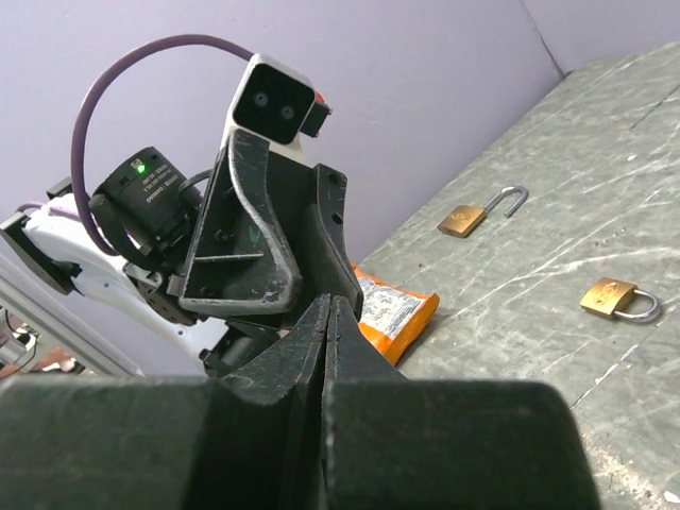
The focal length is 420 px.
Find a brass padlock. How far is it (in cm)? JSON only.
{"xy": [610, 296], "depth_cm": 36.1}
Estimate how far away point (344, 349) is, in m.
0.094
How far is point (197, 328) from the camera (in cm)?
47.3
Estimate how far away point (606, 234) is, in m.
0.436
